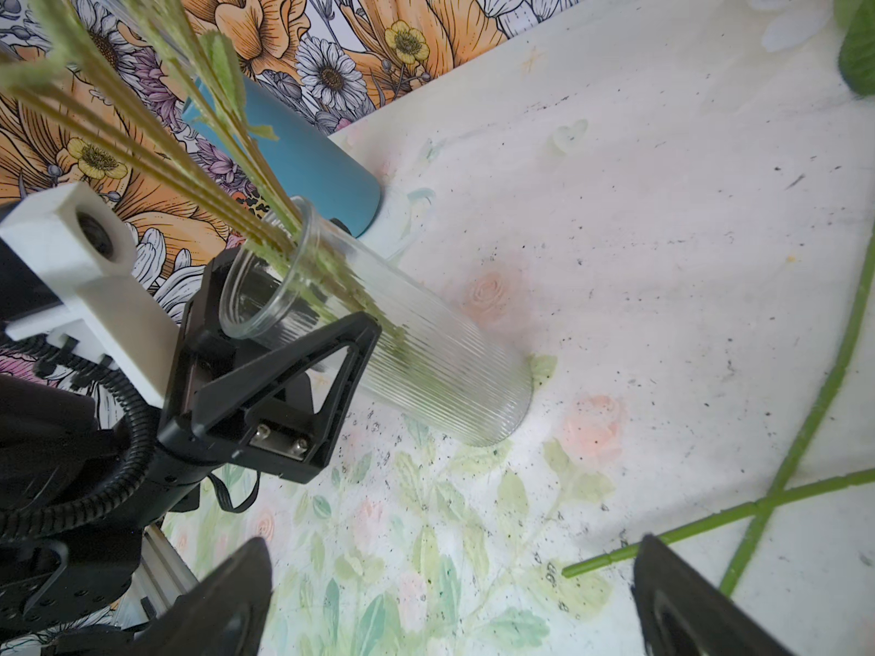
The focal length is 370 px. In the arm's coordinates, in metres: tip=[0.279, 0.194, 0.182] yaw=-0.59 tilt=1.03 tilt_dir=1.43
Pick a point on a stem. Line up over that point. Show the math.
Stem: pixel (740, 552)
Where the gripper would land: (623, 534)
Offset right in the image ≈ 0.057 m
Offset up in the image ≈ -0.006 m
Image right, in the arm's axes = (cos(yaw), sin(yaw)) = (cos(-0.59), sin(-0.59)) = (0.831, -0.556)
Image up, in the arm's axes = (-sin(yaw), cos(yaw)) = (0.556, 0.831)
Move = offset right × image right + offset up × image up = 0.057 × (0.831, -0.556) + (-0.006) × (0.556, 0.831) = (0.044, -0.037) m
New position = tip + move = (0.279, 0.194) + (0.044, -0.037) = (0.323, 0.157) m
Length of the move = √(0.044² + (-0.037)²) = 0.057 m
Lined up before the move (within 0.02 m)? 0.057 ≥ 0.02, so no
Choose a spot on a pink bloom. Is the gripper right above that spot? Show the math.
Pink bloom: pixel (590, 433)
Where the gripper would land: (623, 534)
Offset right in the image ≈ -0.011 m
Offset up in the image ≈ 0.058 m
Image right, in the arm's axes = (cos(yaw), sin(yaw)) = (cos(-0.59), sin(-0.59)) = (0.831, -0.556)
Image up, in the arm's axes = (-sin(yaw), cos(yaw)) = (0.556, 0.831)
Move = offset right × image right + offset up × image up = -0.011 × (0.831, -0.556) + 0.058 × (0.556, 0.831) = (0.023, 0.054) m
New position = tip + move = (0.279, 0.194) + (0.023, 0.054) = (0.302, 0.248) m
Length of the move = √(0.023² + 0.054²) = 0.059 m
Lined up (within 0.02 m)? 0.059 ≥ 0.02, so no
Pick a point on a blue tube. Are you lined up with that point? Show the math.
Blue tube: pixel (314, 169)
Where the gripper would land: (623, 534)
Offset right in the image ≈ -0.257 m
Offset up in the image ≈ 0.355 m
Image right, in the arm's axes = (cos(yaw), sin(yaw)) = (cos(-0.59), sin(-0.59)) = (0.831, -0.556)
Image up, in the arm's axes = (-sin(yaw), cos(yaw)) = (0.556, 0.831)
Move = offset right × image right + offset up × image up = -0.257 × (0.831, -0.556) + 0.355 × (0.556, 0.831) = (-0.016, 0.438) m
New position = tip + move = (0.279, 0.194) + (-0.016, 0.438) = (0.263, 0.632) m
Length of the move = √((-0.016)² + 0.438²) = 0.438 m
Lined up (within 0.02 m)? 0.438 ≥ 0.02, so no
